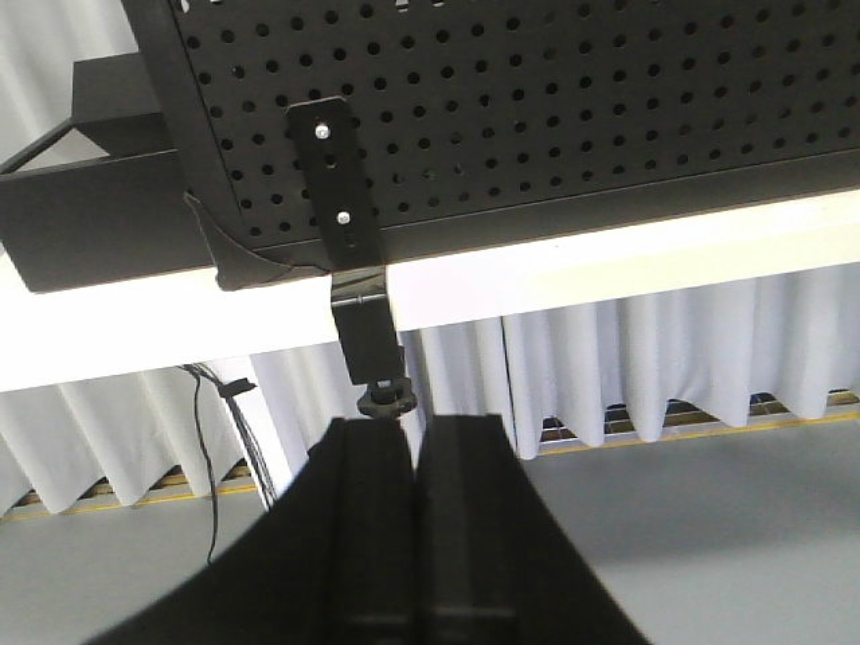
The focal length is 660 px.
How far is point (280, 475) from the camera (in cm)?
78.5
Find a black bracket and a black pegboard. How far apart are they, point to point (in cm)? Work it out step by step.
Black bracket: pixel (320, 124), depth ≈ 32.0 cm
Black pegboard: pixel (488, 104), depth ≈ 31.9 cm
Gap in the image plane ≈ 8.2 cm
Depth gap = 32.0 - 31.9 = 0.1 cm
Straight-line distance = √(gap in the image plane² + depth gap²) = √(8.2² + 0.1²) = 8.2 cm
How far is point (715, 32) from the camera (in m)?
0.304
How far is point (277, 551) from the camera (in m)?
0.076
